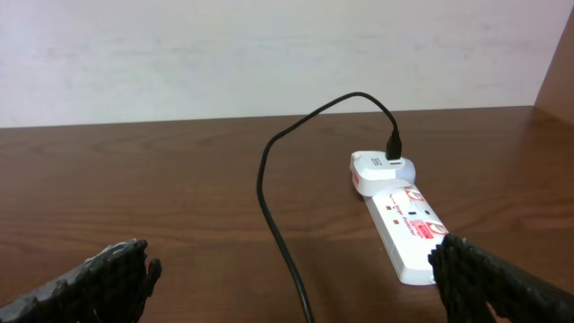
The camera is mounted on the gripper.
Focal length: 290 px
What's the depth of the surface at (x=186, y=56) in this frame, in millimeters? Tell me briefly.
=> Along the camera's viewing axis, the surface at (x=186, y=56) is 557 mm out.
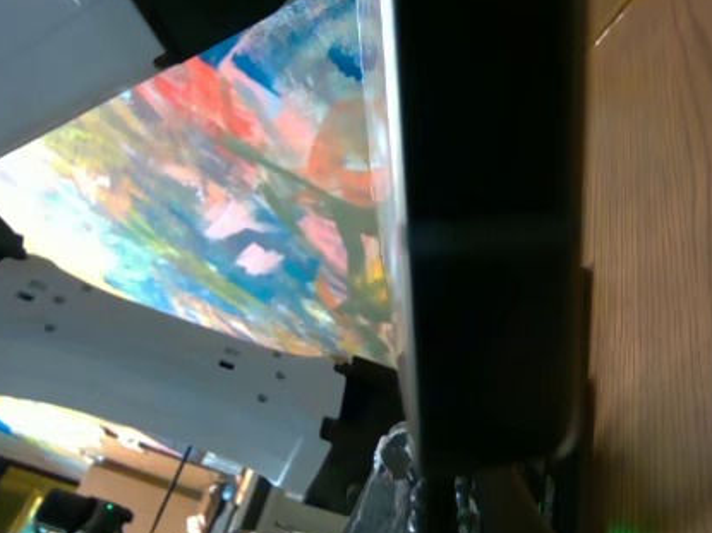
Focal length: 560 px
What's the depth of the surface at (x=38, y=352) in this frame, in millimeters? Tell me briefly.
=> Along the camera's viewing axis, the surface at (x=38, y=352) is 292 mm out.
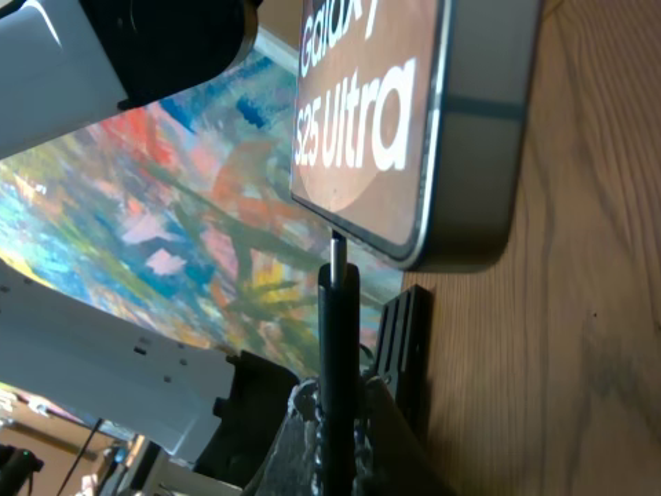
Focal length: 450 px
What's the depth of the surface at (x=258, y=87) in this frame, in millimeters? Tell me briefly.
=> Along the camera's viewing axis, the surface at (x=258, y=87) is 782 mm out.
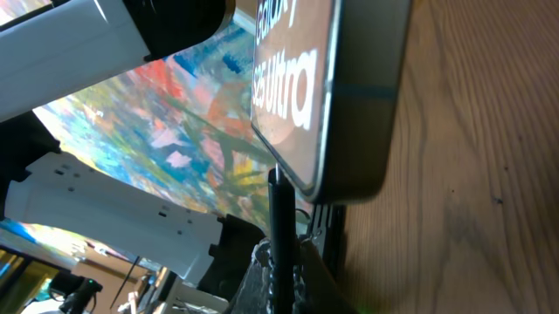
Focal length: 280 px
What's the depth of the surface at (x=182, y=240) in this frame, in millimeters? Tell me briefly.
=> Along the camera's viewing axis, the surface at (x=182, y=240) is 300 mm out.
